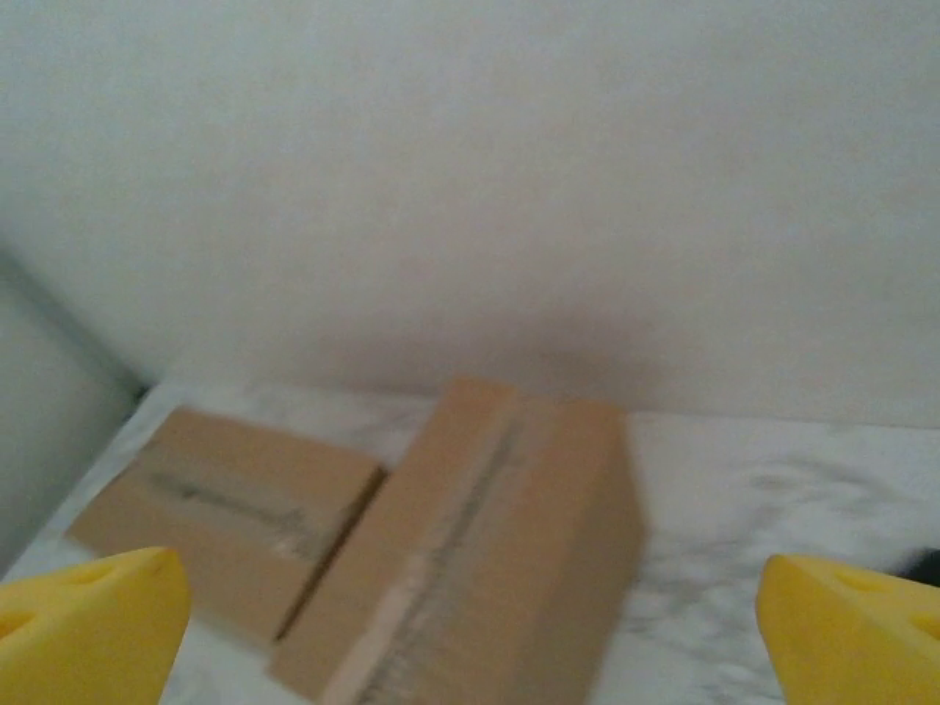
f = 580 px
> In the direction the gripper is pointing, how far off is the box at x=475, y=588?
About 17.1cm.
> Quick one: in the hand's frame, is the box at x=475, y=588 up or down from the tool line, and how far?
Down 18.2cm.
